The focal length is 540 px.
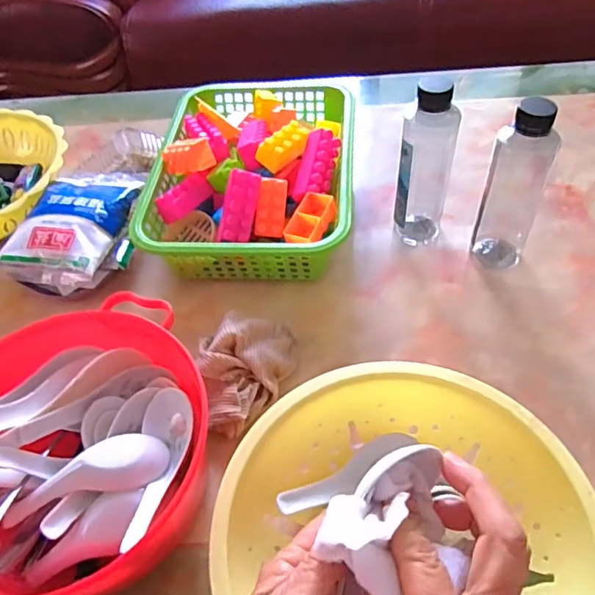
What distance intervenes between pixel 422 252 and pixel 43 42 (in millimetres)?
1186

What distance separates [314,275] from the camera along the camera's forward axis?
1.836 ft

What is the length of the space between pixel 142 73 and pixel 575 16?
971 mm

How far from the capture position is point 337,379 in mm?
430

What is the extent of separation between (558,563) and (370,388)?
0.576 ft

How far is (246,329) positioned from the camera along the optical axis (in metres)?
0.495

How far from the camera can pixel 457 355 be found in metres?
0.510

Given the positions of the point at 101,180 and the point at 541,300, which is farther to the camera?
the point at 101,180

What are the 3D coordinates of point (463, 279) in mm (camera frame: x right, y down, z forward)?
(175, -19, 569)

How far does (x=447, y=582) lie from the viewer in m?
0.238

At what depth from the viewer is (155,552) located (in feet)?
1.269

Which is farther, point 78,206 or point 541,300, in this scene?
point 78,206

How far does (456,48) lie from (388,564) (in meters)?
1.199

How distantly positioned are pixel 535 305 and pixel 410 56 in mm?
877

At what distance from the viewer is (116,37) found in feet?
4.031

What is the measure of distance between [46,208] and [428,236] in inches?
16.84

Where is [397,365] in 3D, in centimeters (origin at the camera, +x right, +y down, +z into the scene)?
(8.0, 5.5, 43.7)

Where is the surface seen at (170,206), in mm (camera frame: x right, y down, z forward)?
(-132, -95, 562)

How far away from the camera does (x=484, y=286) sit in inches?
22.00

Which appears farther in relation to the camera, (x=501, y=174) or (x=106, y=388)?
(x=501, y=174)

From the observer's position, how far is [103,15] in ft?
4.020

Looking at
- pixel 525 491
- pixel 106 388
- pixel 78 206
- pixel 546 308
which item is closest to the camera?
pixel 525 491

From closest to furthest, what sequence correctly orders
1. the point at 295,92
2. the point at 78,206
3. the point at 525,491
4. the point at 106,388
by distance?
1. the point at 525,491
2. the point at 106,388
3. the point at 78,206
4. the point at 295,92
